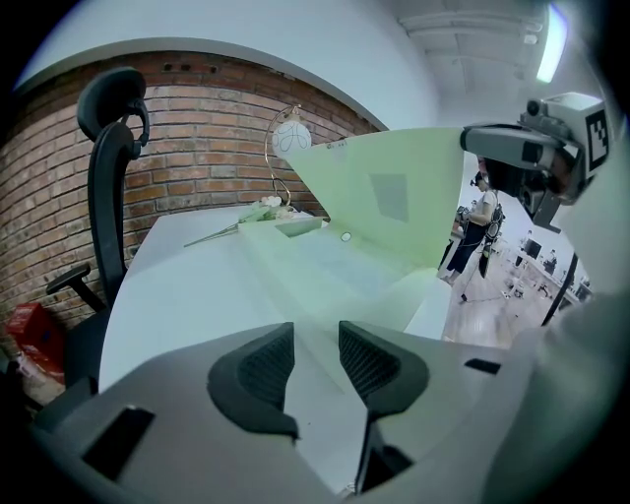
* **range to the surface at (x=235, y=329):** 5.7 inches
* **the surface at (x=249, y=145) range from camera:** 21.8 inches
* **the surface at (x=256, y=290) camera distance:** 8.0 inches
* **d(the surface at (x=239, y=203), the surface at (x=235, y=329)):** 26.0 inches
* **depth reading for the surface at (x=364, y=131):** 37.4 inches
